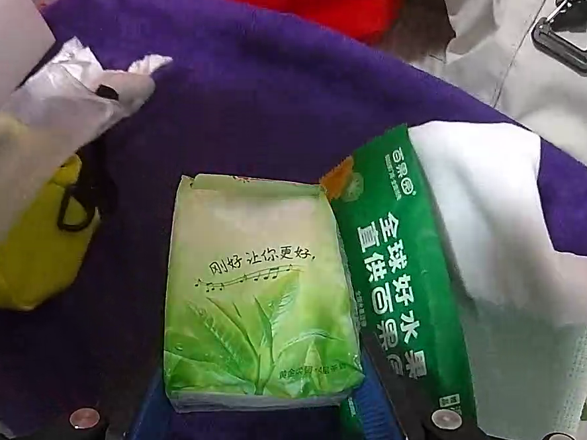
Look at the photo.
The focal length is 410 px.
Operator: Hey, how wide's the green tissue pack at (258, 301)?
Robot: That'd be about 5.3 centimeters.
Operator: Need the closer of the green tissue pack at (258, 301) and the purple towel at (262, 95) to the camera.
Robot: The green tissue pack is nearer the lens.
